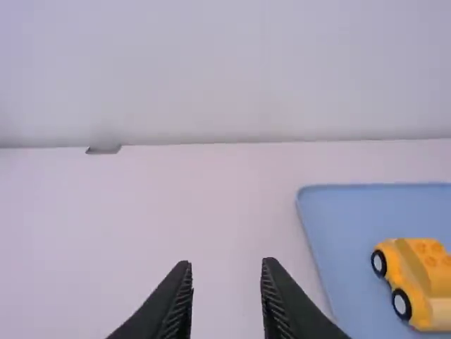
How far off are the gripper fingertips from the yellow car at (x=423, y=283)?
25.8 cm.
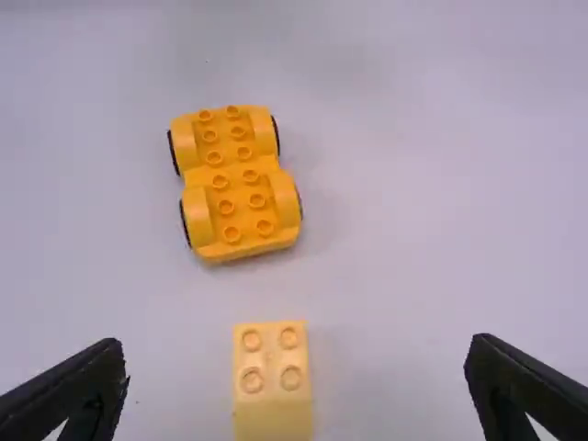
How far off are the gripper fingertips from the small block?
5.7 cm.
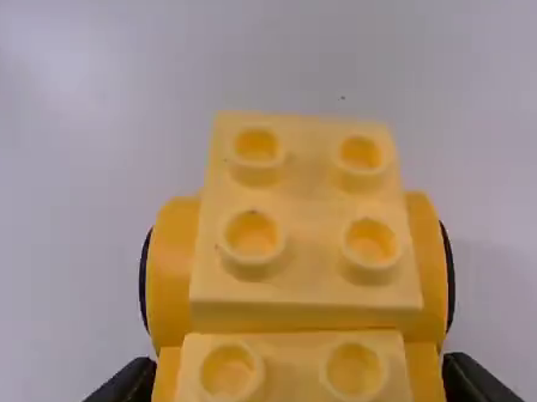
How far off are the gripper fingertips from the car at (x=307, y=225)?
3.8 cm.
